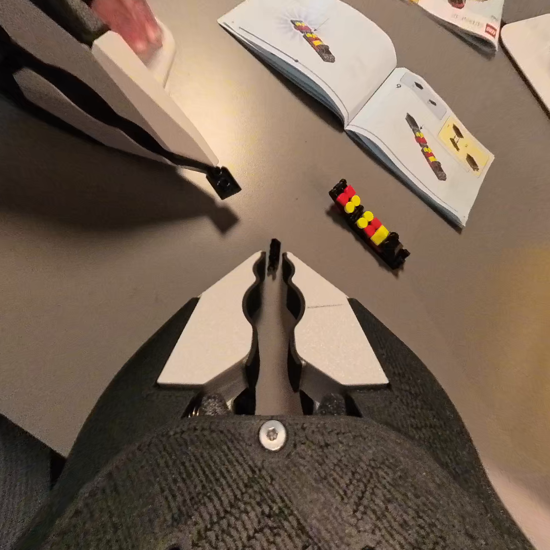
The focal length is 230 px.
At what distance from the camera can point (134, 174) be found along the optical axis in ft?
0.48

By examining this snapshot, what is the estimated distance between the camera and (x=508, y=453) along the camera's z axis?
17.4 cm

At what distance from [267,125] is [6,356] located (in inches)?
8.40

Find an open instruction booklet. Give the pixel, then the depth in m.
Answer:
[357, 89], 0.195 m

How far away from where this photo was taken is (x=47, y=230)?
0.13m

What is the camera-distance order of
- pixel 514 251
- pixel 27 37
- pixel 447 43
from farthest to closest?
1. pixel 447 43
2. pixel 514 251
3. pixel 27 37

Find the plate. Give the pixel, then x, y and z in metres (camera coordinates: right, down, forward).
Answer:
(224, 184), at (-0.031, -0.055, 0.141)

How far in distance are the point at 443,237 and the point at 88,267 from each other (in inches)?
10.39

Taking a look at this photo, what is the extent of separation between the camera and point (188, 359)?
71mm

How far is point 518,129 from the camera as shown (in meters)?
0.26

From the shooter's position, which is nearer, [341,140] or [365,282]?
[365,282]

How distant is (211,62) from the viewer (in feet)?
0.58

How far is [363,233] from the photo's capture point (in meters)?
0.17

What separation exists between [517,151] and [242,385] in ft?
1.20

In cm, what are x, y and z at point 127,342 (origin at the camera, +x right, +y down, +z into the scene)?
(-8.3, 3.8, 12.9)

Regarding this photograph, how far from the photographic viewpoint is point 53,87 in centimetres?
11.2

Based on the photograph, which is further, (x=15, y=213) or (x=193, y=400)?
(x=15, y=213)

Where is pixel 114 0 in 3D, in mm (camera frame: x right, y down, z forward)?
(-71, -122, 102)

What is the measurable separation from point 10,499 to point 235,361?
23.3cm
